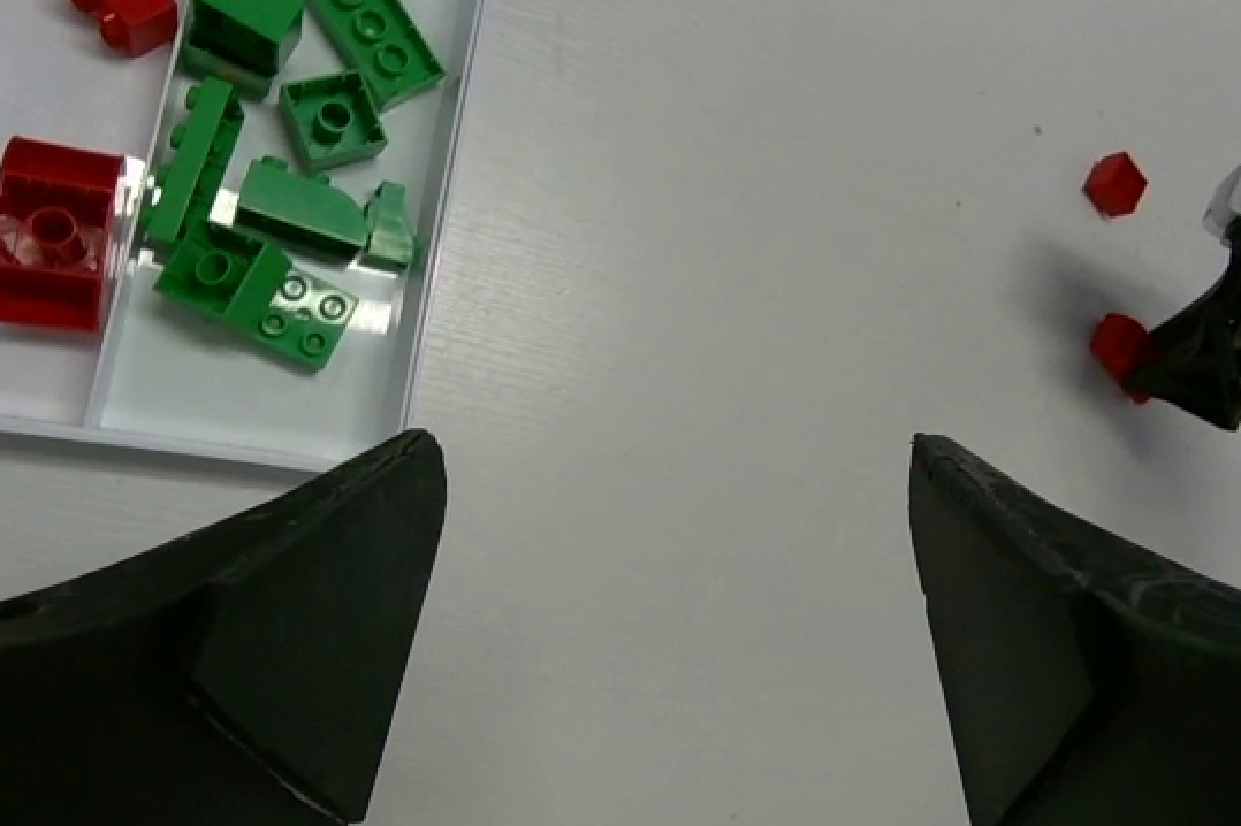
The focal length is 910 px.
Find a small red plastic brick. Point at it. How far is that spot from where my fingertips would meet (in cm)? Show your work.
Where the fingertips would meet: pixel (672, 453), depth ≈ 14.9 cm
Small red plastic brick: pixel (1115, 187), depth ≈ 62.3 cm
Forward = object depth - fingertip depth = 62.3 - 14.9 = 47.4 cm
Right of the fingertips ≈ 29.0 cm
Down from the fingertips ≈ -13.1 cm
Straight-line distance = √(forward² + right² + down²) = √(47.4² + 29.0² + (-13.1)²) = 57.1 cm
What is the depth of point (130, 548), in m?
0.336
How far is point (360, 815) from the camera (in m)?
0.114
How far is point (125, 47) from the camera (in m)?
0.334
